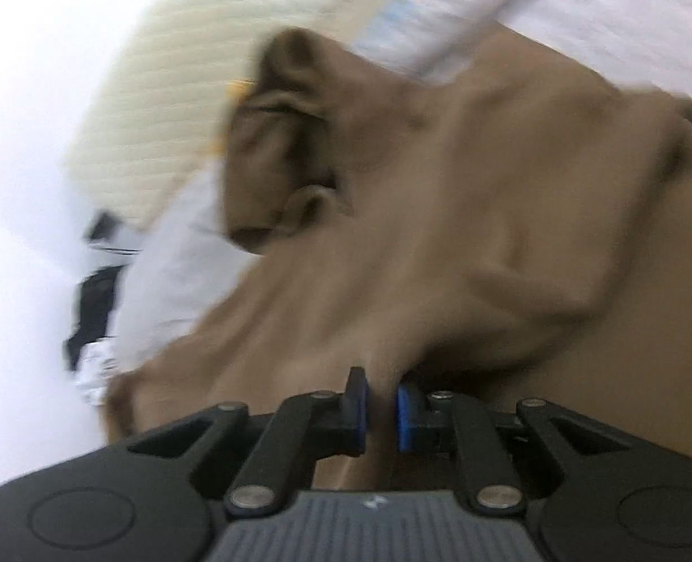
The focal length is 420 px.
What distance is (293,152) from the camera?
1.738 ft

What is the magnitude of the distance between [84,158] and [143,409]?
32.88 inches

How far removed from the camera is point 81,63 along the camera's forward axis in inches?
34.88

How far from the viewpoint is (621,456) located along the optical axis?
0.058 metres

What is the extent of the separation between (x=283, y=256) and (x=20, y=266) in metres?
1.288

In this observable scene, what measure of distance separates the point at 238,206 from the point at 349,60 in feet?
0.801

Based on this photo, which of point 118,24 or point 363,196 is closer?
point 363,196

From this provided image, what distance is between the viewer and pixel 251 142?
1.675ft

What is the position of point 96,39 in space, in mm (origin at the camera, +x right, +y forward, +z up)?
(-695, 850, 648)

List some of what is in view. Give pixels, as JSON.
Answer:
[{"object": "hoodie", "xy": [513, 242]}]

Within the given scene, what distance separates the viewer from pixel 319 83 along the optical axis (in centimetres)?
45.5

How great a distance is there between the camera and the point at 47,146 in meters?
1.024

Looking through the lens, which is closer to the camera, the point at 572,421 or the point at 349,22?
the point at 572,421

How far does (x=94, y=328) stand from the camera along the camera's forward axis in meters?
1.194

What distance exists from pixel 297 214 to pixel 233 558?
1.724 ft

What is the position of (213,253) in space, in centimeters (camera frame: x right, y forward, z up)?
(-25.2, 77.0, 5.2)

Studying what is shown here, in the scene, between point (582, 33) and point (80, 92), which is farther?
point (80, 92)

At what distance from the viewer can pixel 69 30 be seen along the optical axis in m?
0.816
